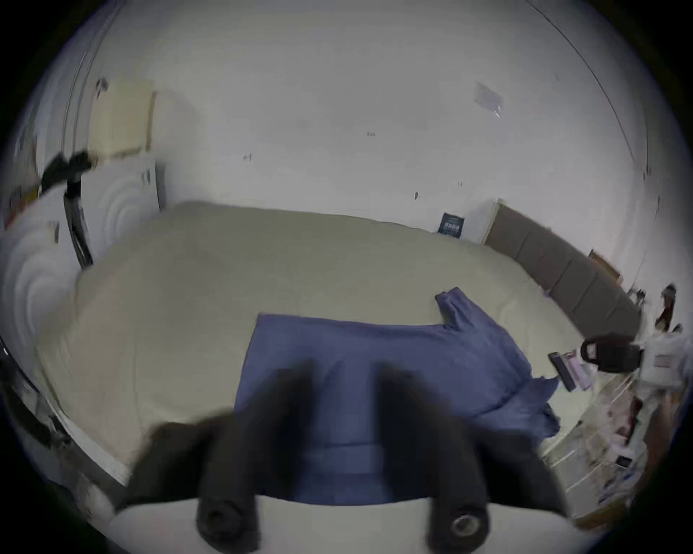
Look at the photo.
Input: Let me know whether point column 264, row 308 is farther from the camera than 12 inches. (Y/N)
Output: Y
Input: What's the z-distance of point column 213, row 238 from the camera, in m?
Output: I'd say 0.613 meters.
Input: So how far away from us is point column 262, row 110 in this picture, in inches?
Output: It's roughly 30.0 inches from the lens.
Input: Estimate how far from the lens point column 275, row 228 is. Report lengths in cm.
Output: It's about 77.7 centimeters away.
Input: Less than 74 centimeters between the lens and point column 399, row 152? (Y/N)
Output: N
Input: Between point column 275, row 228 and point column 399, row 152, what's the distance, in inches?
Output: approx 30.0 inches
